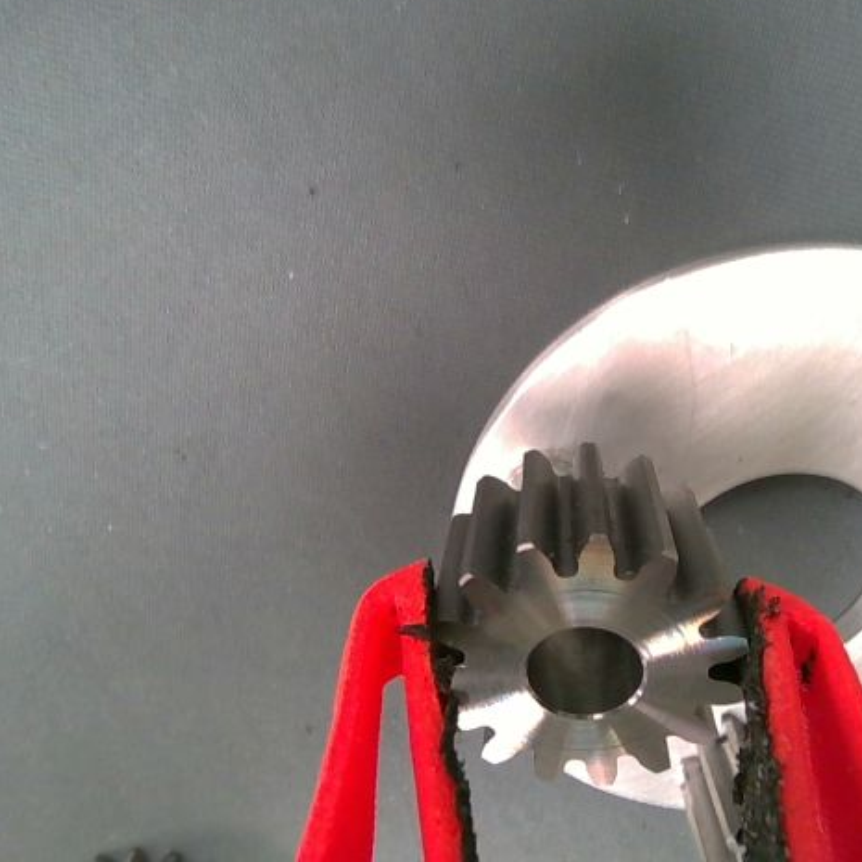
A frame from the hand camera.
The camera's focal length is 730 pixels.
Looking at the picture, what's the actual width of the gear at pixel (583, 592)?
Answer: 3.3 centimetres.
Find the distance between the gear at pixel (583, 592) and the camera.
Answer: 8.4 centimetres.
